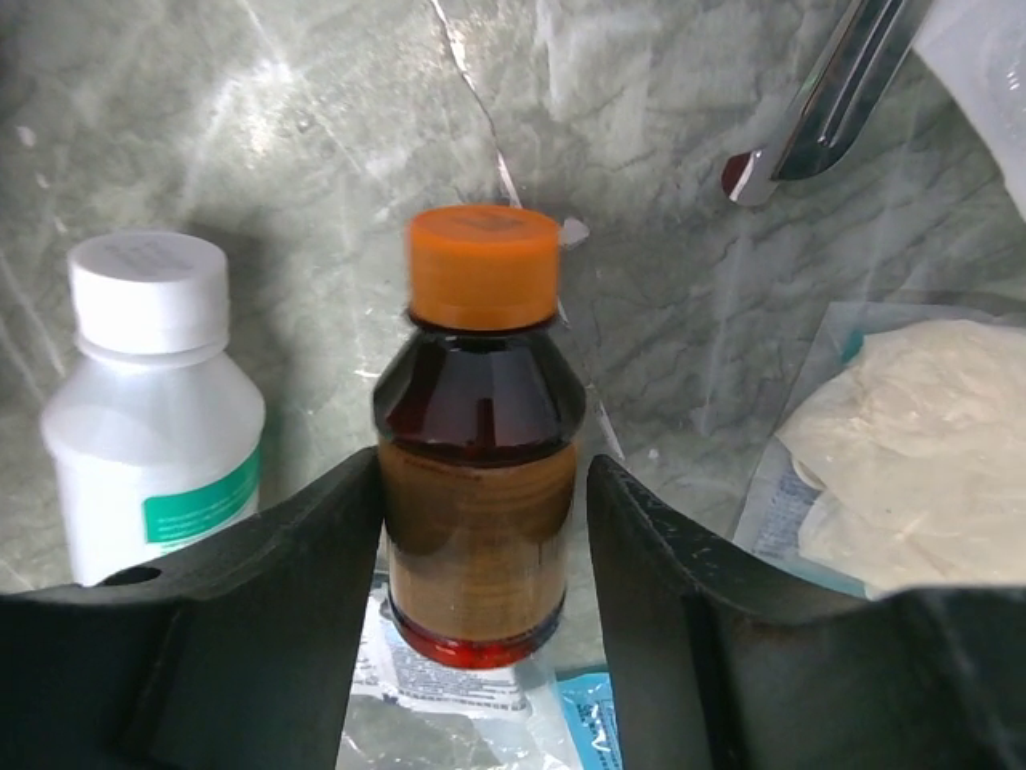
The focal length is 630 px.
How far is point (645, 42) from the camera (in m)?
0.119
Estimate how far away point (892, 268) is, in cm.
13.2
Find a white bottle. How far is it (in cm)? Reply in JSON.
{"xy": [154, 424], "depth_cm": 13.1}
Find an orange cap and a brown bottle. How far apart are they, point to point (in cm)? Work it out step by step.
Orange cap: pixel (483, 260), depth ≈ 10.7 cm
Brown bottle: pixel (478, 401), depth ≈ 11.5 cm
Offset across the image ≈ 2.4 cm
Depth offset = 11.5 − 10.7 = 0.8 cm
Distance = √(offset across the image² + depth offset²) = √(2.4² + 0.8²) = 2.5 cm
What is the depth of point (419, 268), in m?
0.113
